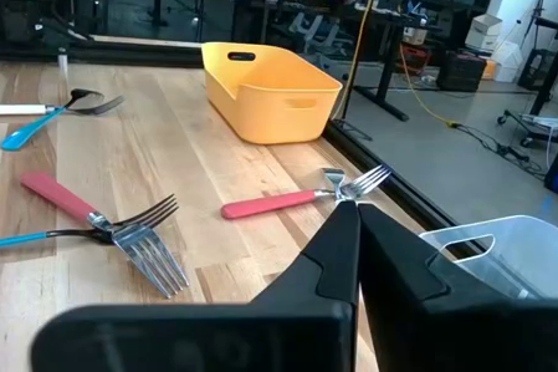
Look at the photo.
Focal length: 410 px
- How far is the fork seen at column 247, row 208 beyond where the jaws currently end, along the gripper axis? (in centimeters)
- 23.7 cm.
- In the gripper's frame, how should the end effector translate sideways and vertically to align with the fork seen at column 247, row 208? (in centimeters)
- Left by 8.1 cm and down by 12.9 cm.
